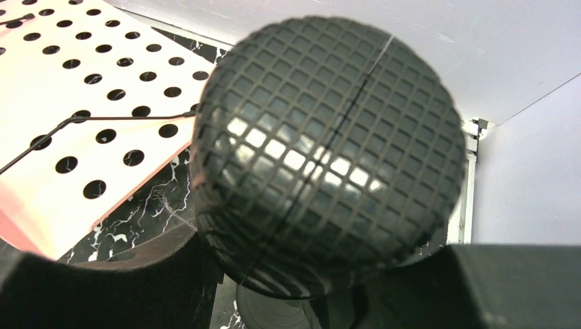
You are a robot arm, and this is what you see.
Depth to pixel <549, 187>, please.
345mm.
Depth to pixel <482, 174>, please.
454mm.
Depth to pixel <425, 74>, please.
73mm.
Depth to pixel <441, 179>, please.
65mm.
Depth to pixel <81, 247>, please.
339mm.
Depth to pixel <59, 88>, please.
331mm.
